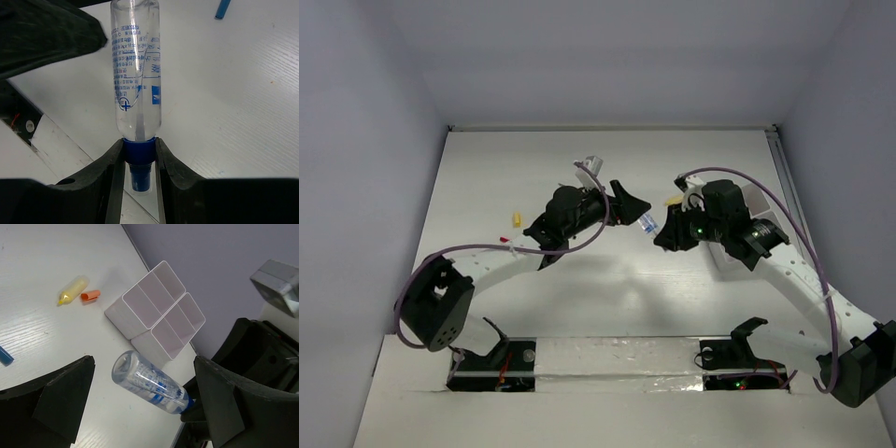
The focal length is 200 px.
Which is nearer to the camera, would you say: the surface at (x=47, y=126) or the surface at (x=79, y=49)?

It's the surface at (x=79, y=49).

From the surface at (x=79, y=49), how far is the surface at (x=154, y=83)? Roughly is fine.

I'd say 54 mm.

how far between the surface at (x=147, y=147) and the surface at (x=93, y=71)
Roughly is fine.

They're about 304 mm apart.

